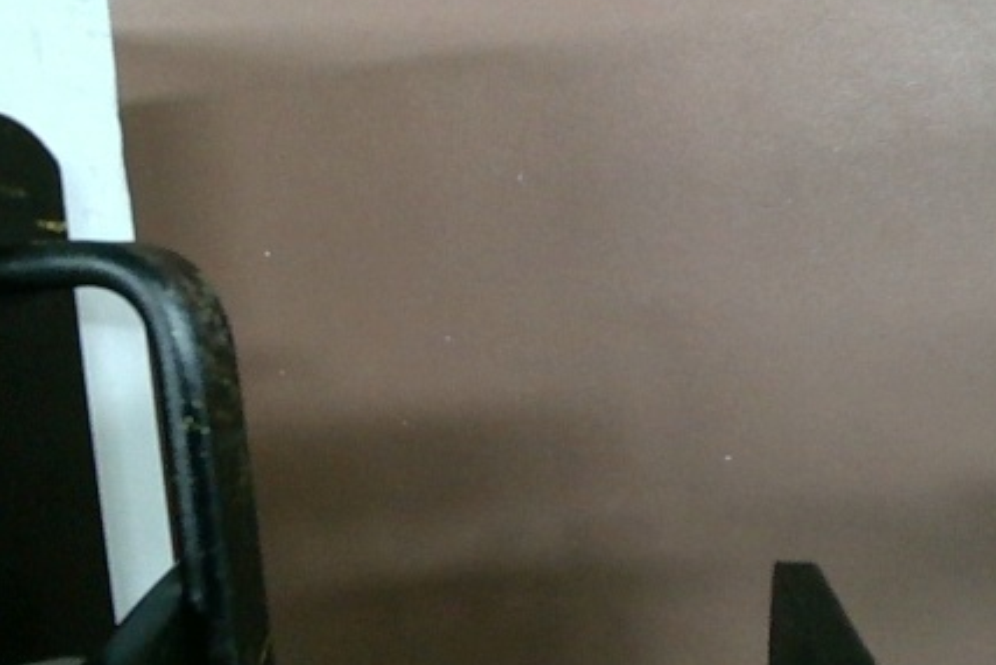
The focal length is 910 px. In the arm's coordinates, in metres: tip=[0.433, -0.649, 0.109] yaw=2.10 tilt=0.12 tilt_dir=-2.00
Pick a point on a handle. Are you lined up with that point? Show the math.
Handle: pixel (201, 404)
Spot straight below the gripper: (558, 473)
Error right in the image ≈ -0.040 m
Error up in the image ≈ 0.043 m
Image right, in the arm's axes = (cos(yaw), sin(yaw)) = (cos(2.10), sin(2.10)) = (-0.505, 0.863)
Image up, in the arm's axes = (-sin(yaw), cos(yaw)) = (-0.863, -0.505)
Move = error right * image right + error up * image up = -0.040 * (-0.505, 0.863) + 0.043 * (-0.863, -0.505) = (-0.017, -0.056) m
Target = tip + move = (0.433, -0.649) + (-0.017, -0.056) = (0.416, -0.705) m
Length of the move = sqrt((-0.017)^2 + (-0.056)^2) = 0.059 m
Lined up (within 0.02 m)? 0.059 >= 0.02, so no
